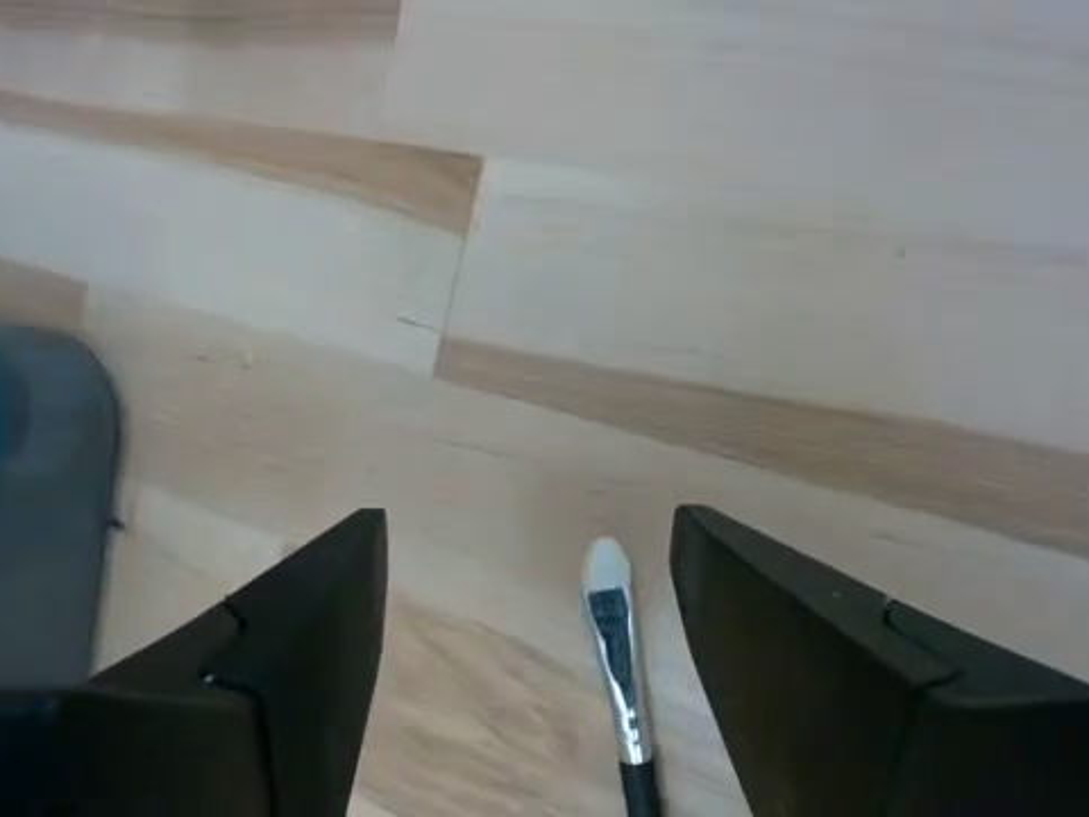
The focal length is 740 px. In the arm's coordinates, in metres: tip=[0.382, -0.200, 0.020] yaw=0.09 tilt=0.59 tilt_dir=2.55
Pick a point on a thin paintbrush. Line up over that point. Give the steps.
Thin paintbrush: at (615, 659)
Spot straight below the gripper: (603, 520)
Offset right in the picture ≈ 0.003 m
Offset up in the picture ≈ -0.025 m
Picture right, in the arm's axes = (cos(yaw), sin(yaw)) = (cos(0.09), sin(0.09)) = (0.996, 0.090)
Picture up, in the arm's axes = (-sin(yaw), cos(yaw)) = (-0.090, 0.996)
Move = offset right × picture right + offset up × picture up = 0.003 × (0.996, 0.090) + (-0.025) × (-0.090, 0.996) = (0.005, -0.025) m
Goal = tip + move = (0.382, -0.200) + (0.005, -0.025) = (0.387, -0.225) m
Distance to move = √(0.005² + (-0.025)²) = 0.025 m
Lined up before the move (within 0.02 m)? 0.025 ≥ 0.02, so no
